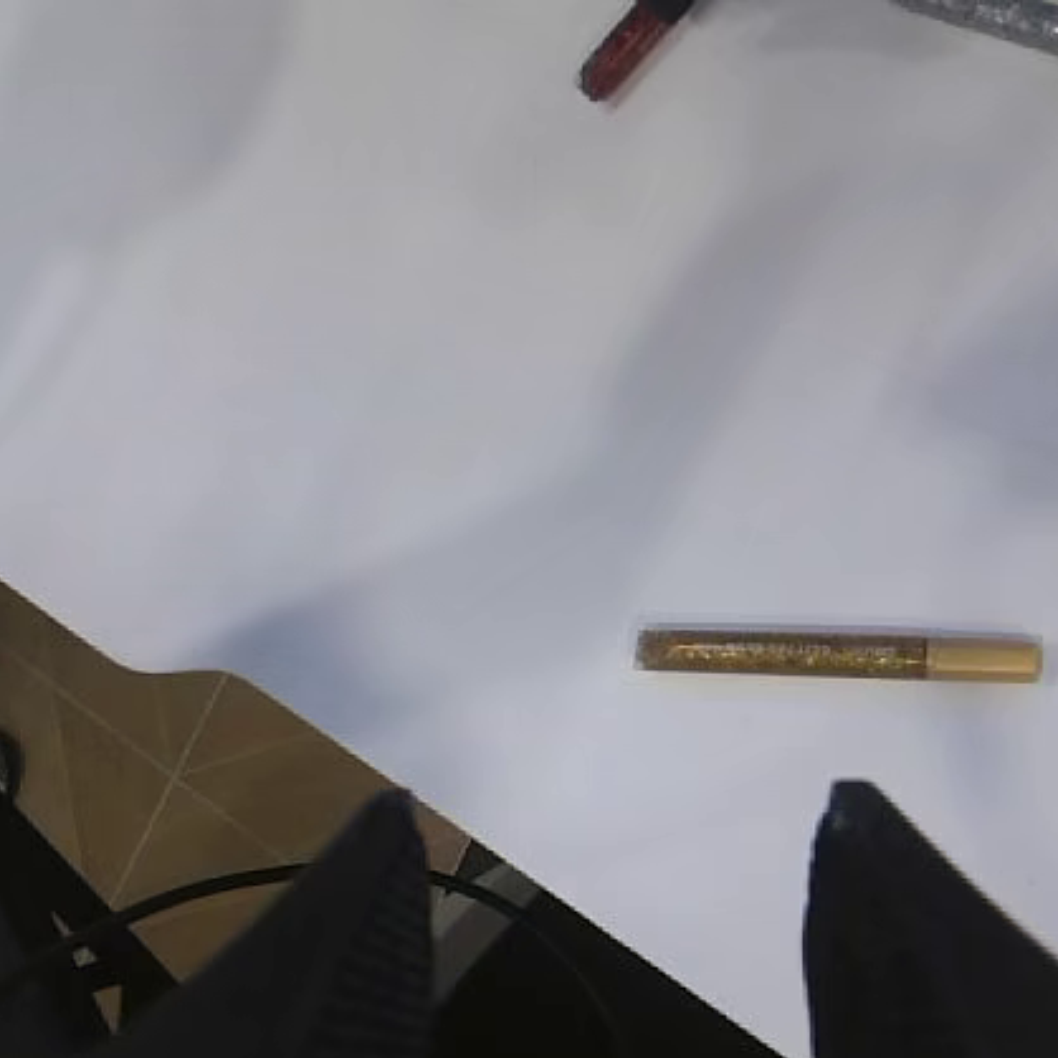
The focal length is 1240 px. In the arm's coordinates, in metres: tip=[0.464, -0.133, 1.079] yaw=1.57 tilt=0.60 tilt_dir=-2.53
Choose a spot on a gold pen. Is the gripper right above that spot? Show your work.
Gold pen: pixel (839, 656)
Going straight down, the gripper lands at: (929, 681)
Offset right in the picture ≈ -0.027 m
Offset up in the picture ≈ 0.008 m
Picture right, in the arm's axes = (cos(yaw), sin(yaw)) = (cos(1.57), sin(1.57)) = (0.001, 1.000)
Picture up, in the arm's axes = (-sin(yaw), cos(yaw)) = (-1.000, 0.001)
Move = offset right × picture right + offset up × picture up = -0.027 × (0.001, 1.000) + 0.008 × (-1.000, 0.001) = (-0.008, -0.027) m
Goal = tip + move = (0.464, -0.133) + (-0.008, -0.027) = (0.456, -0.160) m
Distance to move = √((-0.008)² + (-0.027)²) = 0.028 m
Lined up (within 0.02 m)? 0.028 ≥ 0.02, so no
